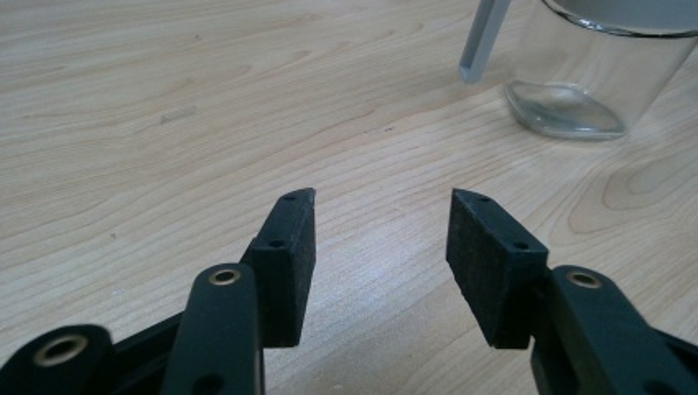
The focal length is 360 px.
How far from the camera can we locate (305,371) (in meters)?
0.169

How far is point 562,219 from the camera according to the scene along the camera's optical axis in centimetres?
24.5

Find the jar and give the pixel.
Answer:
[601,74]

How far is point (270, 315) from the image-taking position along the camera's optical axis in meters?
0.080

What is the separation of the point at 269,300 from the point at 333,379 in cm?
11.1

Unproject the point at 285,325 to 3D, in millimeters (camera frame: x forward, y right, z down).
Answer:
(81, -14, 29)

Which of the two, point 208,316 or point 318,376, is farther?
point 318,376

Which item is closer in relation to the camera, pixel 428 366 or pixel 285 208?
pixel 285 208

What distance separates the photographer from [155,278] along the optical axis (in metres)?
0.179

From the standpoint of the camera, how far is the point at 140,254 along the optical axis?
0.187m

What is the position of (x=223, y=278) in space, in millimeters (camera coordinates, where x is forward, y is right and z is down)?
(71, -25, 16)

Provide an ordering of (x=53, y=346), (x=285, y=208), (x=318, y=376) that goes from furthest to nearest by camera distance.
(x=318, y=376) → (x=285, y=208) → (x=53, y=346)

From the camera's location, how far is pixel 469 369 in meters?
0.180

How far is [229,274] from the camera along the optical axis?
7.1 centimetres

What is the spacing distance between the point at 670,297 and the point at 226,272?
0.863 feet

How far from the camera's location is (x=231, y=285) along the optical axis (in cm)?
6.7

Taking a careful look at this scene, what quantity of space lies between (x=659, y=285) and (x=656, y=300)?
0.011 metres

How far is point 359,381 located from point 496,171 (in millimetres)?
181
